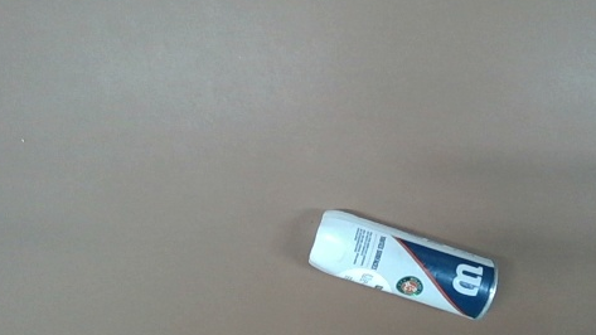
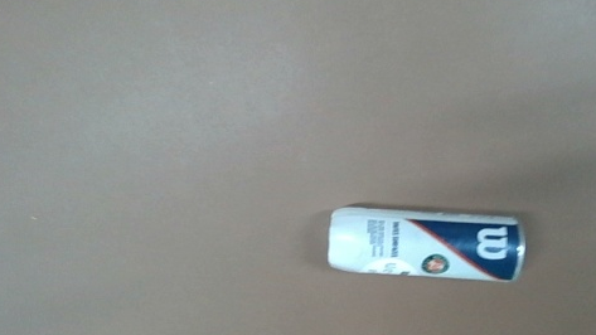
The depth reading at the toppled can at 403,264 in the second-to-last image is 545 millimeters.
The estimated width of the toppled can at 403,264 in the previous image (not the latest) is 72 millimeters.
